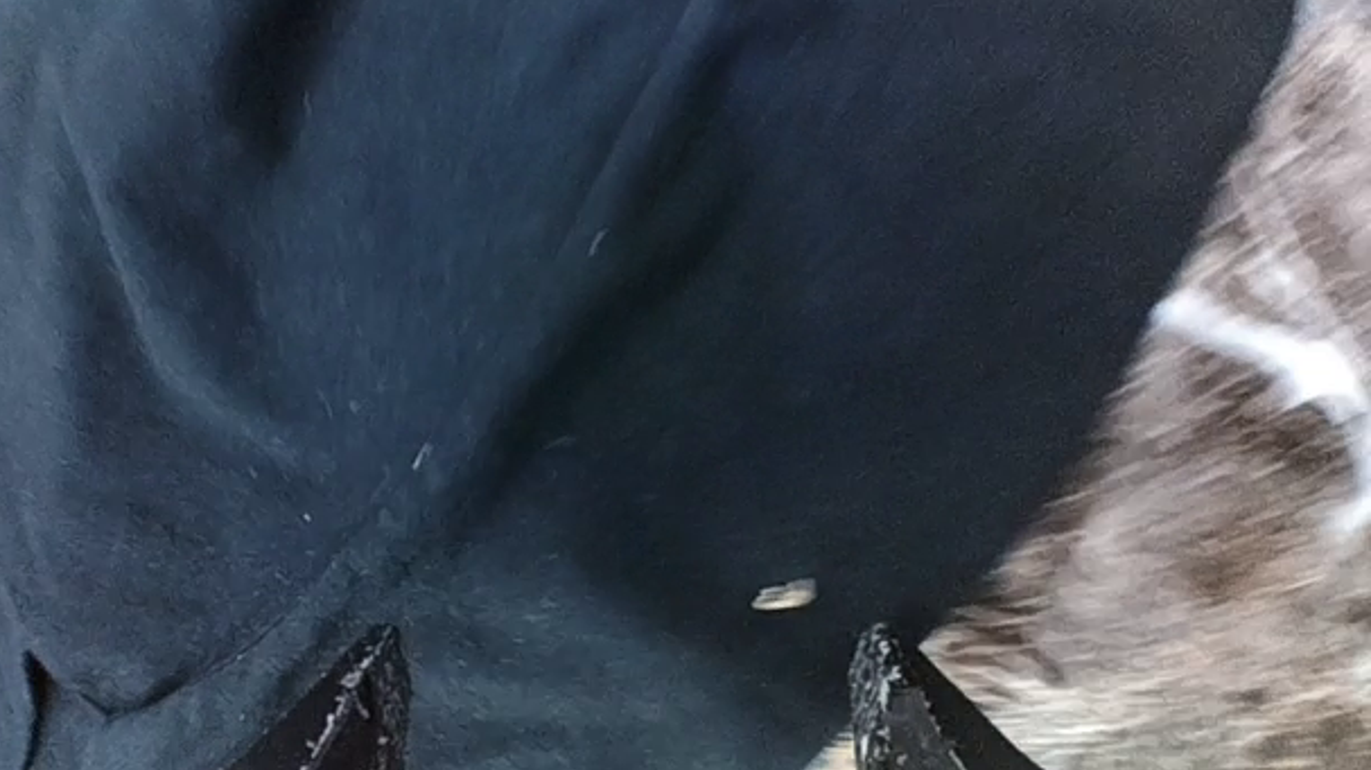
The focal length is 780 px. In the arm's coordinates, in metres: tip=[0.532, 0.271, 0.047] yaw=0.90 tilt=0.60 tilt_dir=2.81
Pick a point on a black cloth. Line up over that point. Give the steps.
Black cloth: pixel (554, 193)
Going straight down, the gripper lands at: (670, 602)
Error right in the picture ≈ -0.020 m
Error up in the picture ≈ 0.070 m
Picture right, in the arm's axes = (cos(yaw), sin(yaw)) = (cos(0.90), sin(0.90)) = (0.622, 0.783)
Picture up, in the arm's axes = (-sin(yaw), cos(yaw)) = (-0.783, 0.622)
Move = error right · picture right + error up · picture up = -0.020 · (0.622, 0.783) + 0.070 · (-0.783, 0.622) = (-0.067, 0.028) m
New position = tip + move = (0.532, 0.271) + (-0.067, 0.028) = (0.465, 0.299) m
Distance to move = √((-0.067)² + 0.028²) = 0.073 m
Lined up to begin with (within 0.02 m)? 0.073 ≥ 0.02, so no
